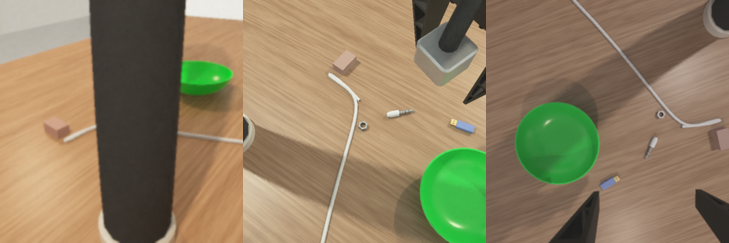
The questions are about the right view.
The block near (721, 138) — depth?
about 31.8 cm
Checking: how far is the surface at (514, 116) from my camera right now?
about 35.0 cm
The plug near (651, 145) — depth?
about 33.3 cm
